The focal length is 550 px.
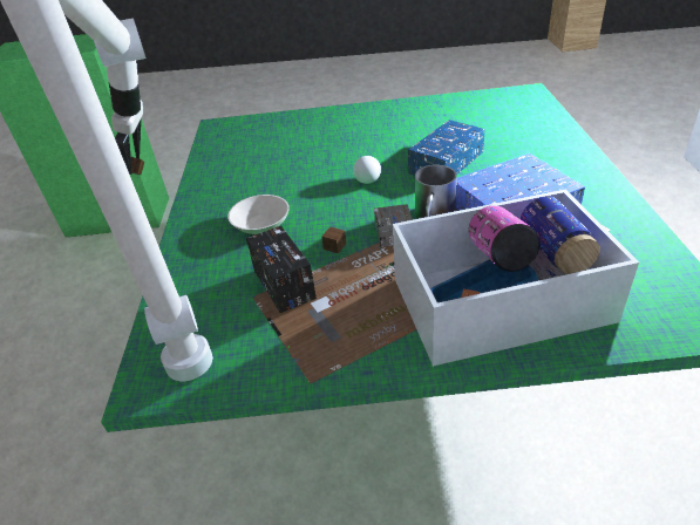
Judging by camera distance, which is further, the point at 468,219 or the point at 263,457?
the point at 263,457

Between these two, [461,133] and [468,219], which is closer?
[468,219]

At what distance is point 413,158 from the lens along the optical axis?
1.198 meters

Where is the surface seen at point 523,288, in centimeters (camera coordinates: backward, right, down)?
(-74.9, 23.6, 3.6)

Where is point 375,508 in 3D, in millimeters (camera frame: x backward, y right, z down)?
(-1366, 64, 607)

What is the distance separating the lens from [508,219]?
0.811 m

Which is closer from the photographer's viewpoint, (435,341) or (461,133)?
(435,341)

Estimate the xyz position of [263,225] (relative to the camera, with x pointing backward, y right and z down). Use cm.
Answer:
(-111.7, -17.6, -7.5)

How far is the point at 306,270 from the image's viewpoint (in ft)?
2.935

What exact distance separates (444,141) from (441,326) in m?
0.577

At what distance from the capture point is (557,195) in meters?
0.915

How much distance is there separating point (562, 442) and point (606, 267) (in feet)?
2.829

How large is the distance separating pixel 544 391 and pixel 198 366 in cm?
111.8

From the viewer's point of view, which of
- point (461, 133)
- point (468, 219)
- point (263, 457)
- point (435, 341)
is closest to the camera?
point (435, 341)

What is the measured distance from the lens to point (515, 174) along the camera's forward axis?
1.082 metres

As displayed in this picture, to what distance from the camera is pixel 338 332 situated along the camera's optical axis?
2.879ft

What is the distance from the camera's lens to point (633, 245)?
0.980 meters

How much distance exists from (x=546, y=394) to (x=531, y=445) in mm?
181

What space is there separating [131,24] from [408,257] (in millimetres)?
510

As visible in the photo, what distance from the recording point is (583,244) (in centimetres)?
77.9

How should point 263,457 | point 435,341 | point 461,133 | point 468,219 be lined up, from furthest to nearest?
point 263,457 > point 461,133 > point 468,219 > point 435,341

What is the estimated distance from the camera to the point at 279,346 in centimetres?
86.6

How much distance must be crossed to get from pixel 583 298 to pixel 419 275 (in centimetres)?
23.8
